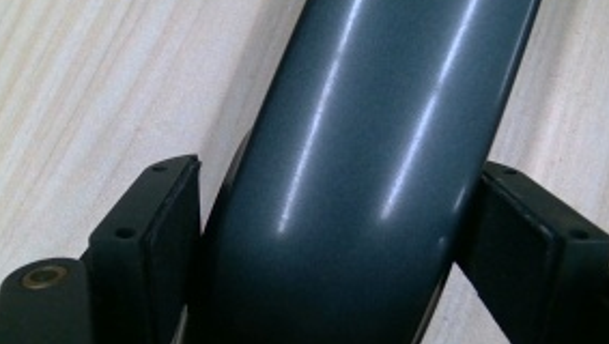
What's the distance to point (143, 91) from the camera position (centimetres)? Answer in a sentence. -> The distance between the lens and point (143, 91) is 15.0cm.
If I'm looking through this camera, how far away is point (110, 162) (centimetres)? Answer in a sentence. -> Point (110, 162) lies at roughly 14.4cm from the camera.
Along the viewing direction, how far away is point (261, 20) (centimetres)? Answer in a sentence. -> Relative to the camera, point (261, 20) sits at a depth of 15.8cm.
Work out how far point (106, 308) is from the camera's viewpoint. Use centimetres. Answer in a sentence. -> The estimated depth of point (106, 308) from the camera is 7.1cm.
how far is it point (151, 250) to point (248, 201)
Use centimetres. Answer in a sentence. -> The Euclidean distance from point (151, 250) to point (248, 201) measures 1.9cm.
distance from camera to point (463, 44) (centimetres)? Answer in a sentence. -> Point (463, 44) has a depth from the camera of 8.5cm.
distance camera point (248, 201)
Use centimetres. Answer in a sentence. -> Point (248, 201) has a depth from the camera of 8.1cm.
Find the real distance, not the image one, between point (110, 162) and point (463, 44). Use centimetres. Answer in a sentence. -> The vector from point (110, 162) to point (463, 44) has a length of 10.9cm.
